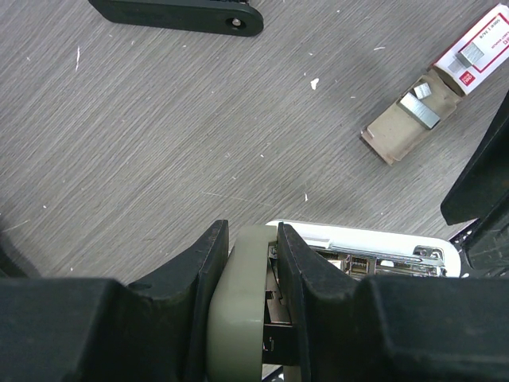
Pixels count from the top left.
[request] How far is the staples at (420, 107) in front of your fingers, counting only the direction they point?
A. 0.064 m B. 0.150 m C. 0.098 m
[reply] B.
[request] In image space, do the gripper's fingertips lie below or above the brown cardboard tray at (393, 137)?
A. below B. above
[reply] A.
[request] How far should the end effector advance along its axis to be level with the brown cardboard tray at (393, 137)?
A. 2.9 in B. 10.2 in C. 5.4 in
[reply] C.
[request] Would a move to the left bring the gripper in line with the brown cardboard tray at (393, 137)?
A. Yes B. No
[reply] B.
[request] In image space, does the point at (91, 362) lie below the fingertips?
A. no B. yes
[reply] B.
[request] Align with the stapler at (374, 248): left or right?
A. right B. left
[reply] A.
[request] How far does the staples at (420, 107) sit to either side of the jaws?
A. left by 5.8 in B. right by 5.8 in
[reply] B.
